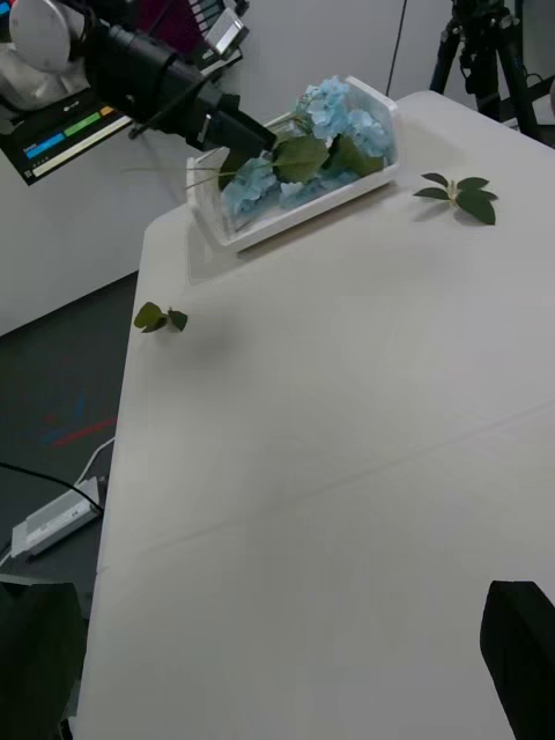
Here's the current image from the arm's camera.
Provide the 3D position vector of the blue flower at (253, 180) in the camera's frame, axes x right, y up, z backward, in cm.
(-3.4, 36.4, -86.4)
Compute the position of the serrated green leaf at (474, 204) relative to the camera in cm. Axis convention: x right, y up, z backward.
(28.7, 23.7, -63.9)
